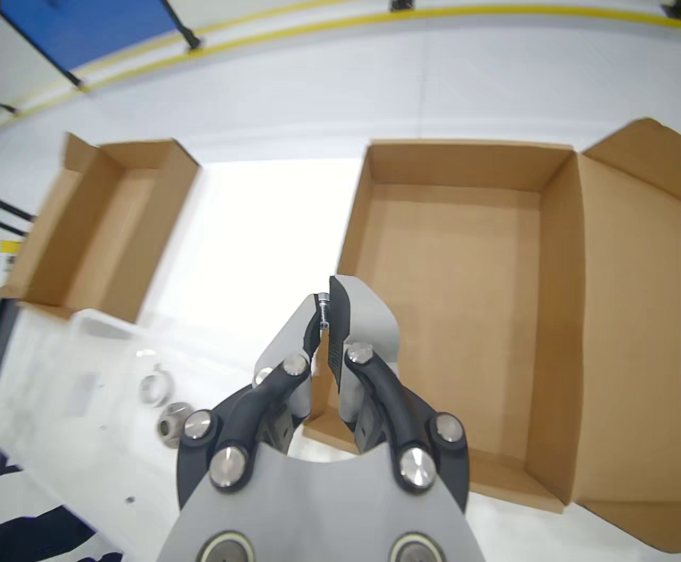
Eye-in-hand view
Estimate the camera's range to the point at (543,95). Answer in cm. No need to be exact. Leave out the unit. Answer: 100
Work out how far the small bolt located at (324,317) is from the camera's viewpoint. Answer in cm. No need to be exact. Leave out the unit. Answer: 12
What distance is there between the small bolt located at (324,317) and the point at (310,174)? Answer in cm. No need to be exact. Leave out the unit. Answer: 33
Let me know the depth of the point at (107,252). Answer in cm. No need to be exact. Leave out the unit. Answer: 46
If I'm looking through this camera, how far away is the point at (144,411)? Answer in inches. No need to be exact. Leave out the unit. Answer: 14
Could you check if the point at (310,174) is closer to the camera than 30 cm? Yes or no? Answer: no
